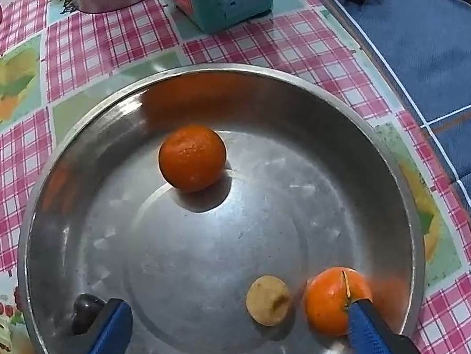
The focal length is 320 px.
A point further along the ray from the dark plum at (86, 311) past the small brown fruit at (268, 300) lies on which side of the small brown fruit at (268, 300), left or right? -> right
To slide the dark plum at (86, 311) toward the centre of the photo, which side of it should I push, left or right? -> left
